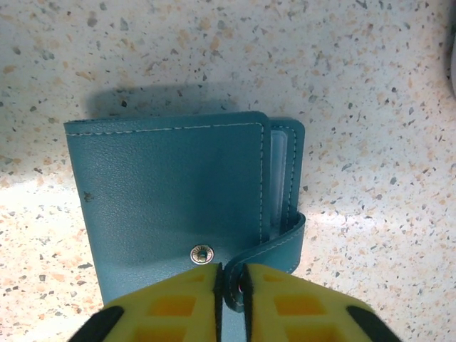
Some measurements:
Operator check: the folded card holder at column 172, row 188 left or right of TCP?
left
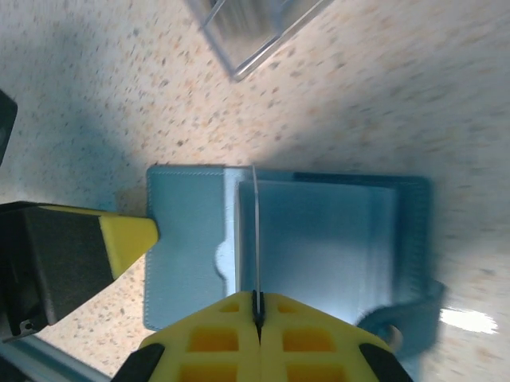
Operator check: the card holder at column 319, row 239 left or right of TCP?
right
